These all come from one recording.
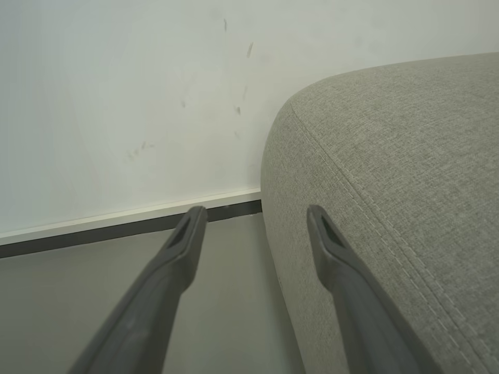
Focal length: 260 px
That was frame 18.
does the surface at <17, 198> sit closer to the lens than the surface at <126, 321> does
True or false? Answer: False.
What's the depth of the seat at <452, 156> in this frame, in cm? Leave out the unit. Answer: 14.2
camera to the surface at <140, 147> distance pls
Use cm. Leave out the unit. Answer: 48.0
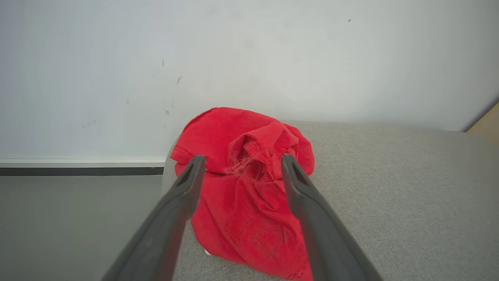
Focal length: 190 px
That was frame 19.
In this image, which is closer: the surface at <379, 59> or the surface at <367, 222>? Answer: surface at <367, 222>
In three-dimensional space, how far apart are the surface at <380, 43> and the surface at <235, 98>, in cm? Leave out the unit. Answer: 37.9
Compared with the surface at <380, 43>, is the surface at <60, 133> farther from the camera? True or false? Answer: True.
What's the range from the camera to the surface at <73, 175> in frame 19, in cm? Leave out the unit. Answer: 56.3
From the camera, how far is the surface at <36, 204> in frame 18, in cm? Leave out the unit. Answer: 52.4
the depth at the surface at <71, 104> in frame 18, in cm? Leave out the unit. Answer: 42.6
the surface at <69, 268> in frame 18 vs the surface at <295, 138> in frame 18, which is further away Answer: surface at <69, 268> in frame 18
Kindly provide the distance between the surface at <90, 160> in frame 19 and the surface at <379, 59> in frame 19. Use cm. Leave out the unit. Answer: 87.6
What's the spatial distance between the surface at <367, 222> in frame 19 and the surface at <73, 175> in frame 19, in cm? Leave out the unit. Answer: 75.5
